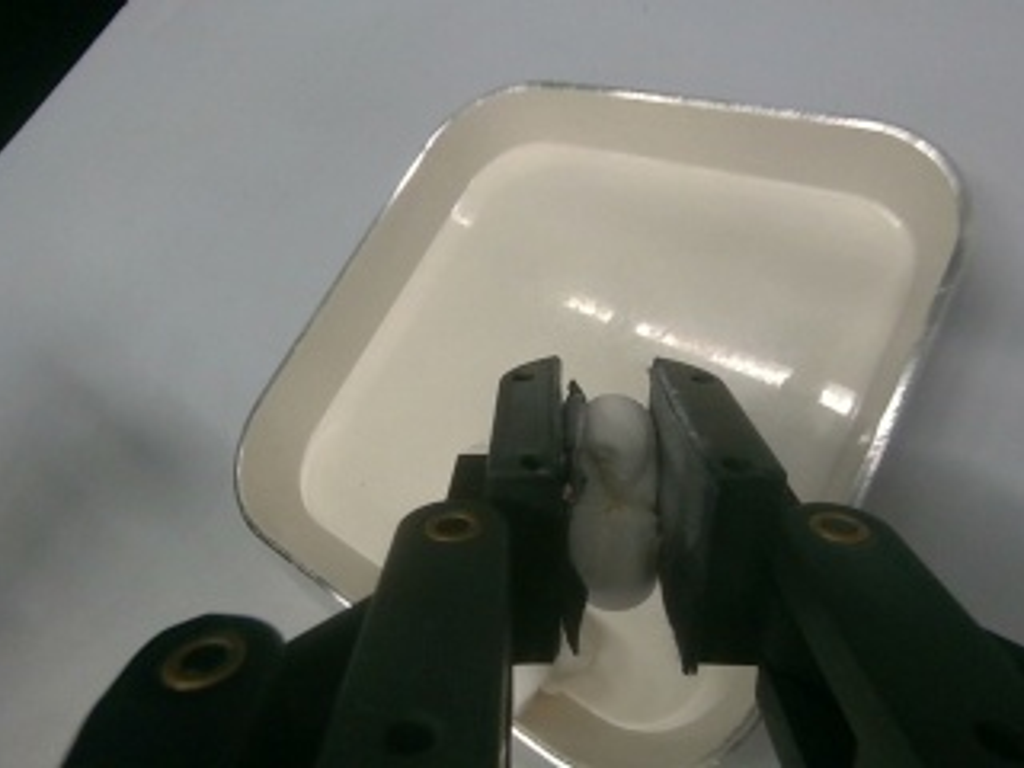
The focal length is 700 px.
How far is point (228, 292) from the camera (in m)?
0.26
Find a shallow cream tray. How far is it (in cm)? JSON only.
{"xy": [692, 241], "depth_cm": 18.3}
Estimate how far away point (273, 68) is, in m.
0.31
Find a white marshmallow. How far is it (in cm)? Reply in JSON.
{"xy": [612, 516], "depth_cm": 9.3}
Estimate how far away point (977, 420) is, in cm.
14.0
